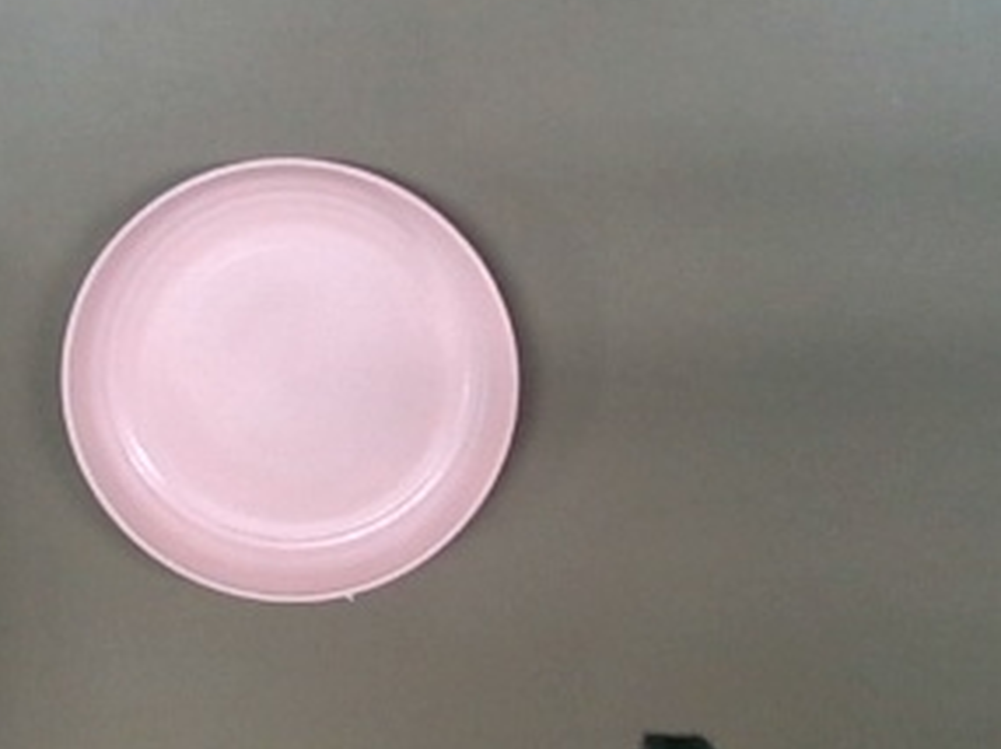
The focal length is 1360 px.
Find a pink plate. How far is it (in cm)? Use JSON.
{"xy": [288, 341], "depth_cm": 60.7}
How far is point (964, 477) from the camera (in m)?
0.61
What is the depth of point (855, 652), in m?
0.63
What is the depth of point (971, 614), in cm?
62.4
